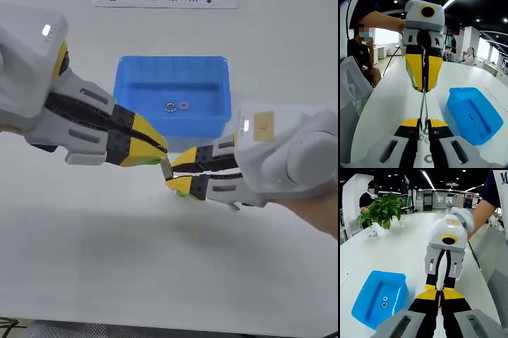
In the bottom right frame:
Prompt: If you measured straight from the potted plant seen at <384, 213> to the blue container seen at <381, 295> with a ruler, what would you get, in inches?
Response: Taking depth into account, the potted plant seen at <384, 213> and the blue container seen at <381, 295> are 20.5 inches apart.

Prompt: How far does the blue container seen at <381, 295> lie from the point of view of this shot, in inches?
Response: The blue container seen at <381, 295> appears at a camera distance of 8.9 inches.

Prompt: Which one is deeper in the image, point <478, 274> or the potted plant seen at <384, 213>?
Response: Of the potted plant seen at <384, 213> and point <478, 274>, the more distant from the viewpoint is the potted plant seen at <384, 213>.

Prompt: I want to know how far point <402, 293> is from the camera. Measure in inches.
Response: Measured from the camera, point <402, 293> is 8.1 inches away.

